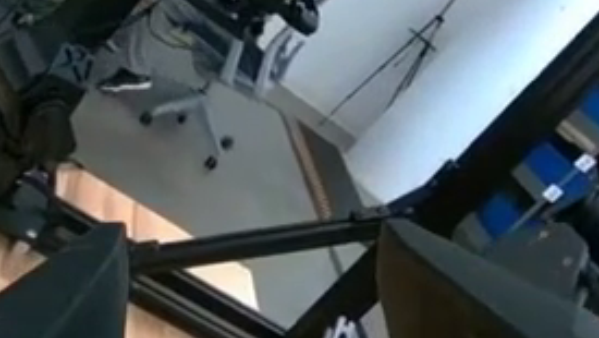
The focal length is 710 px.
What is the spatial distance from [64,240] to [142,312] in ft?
0.35

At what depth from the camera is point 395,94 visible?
192.27 inches

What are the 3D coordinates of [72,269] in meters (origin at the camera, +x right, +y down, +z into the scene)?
(-0.028, 0.012, 0.085)

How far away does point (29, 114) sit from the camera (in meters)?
0.58

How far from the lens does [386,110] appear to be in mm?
4876

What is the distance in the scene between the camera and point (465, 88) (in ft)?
14.71

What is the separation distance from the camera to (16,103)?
57.1 cm

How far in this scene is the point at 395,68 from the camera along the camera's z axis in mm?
4819

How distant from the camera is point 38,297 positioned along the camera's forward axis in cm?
7.6

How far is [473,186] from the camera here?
26.88 inches

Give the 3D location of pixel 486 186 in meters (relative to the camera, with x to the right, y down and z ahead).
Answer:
(0.168, 0.015, 0.683)
